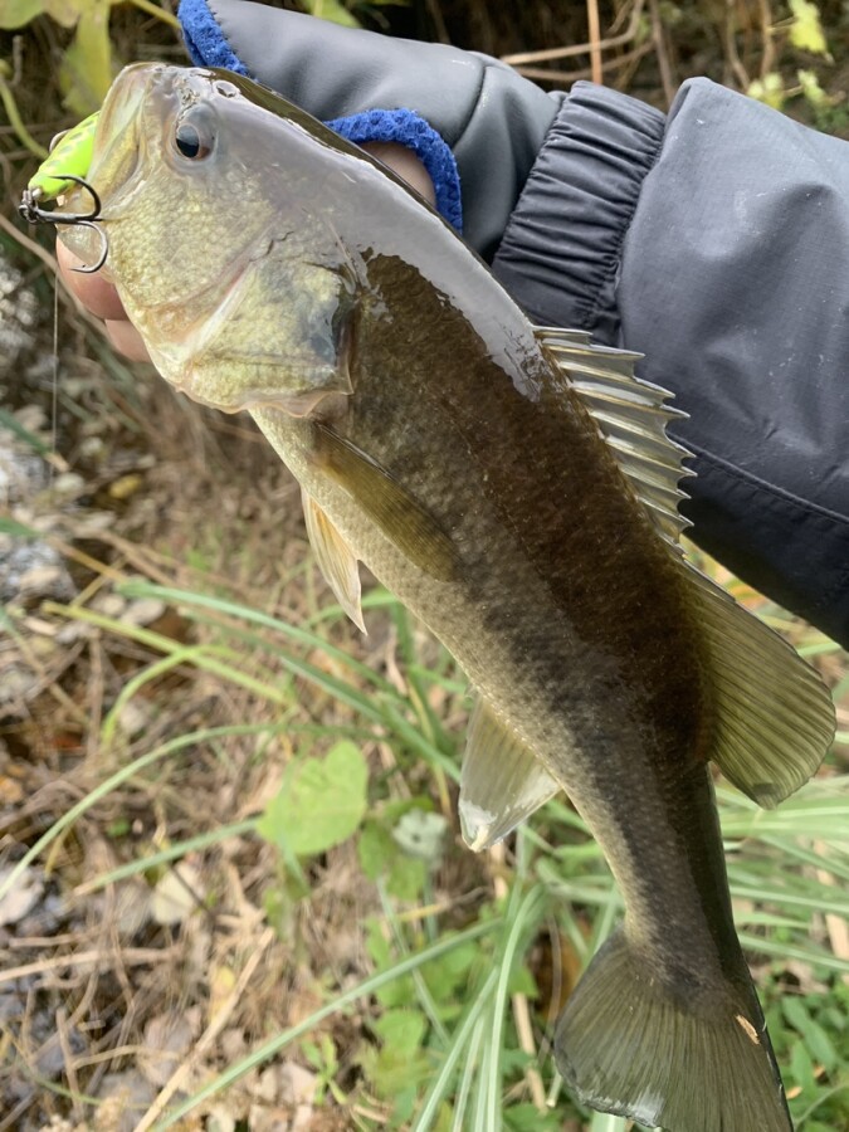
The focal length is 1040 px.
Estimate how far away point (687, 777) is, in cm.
32.4
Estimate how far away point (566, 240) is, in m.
0.388
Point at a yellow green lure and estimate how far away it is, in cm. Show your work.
Position in the image: (66, 160)
Edge pixels: (37, 199), (98, 111)
Span in the image = sqrt((98 - 37)^2 + (199 - 111)^2) = 107 px
Real span: about 3.2 cm
Distance = focal length * real span / span in the image = 1040 * 3.2 / 107 = 31.1 cm
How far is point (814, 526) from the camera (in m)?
0.361
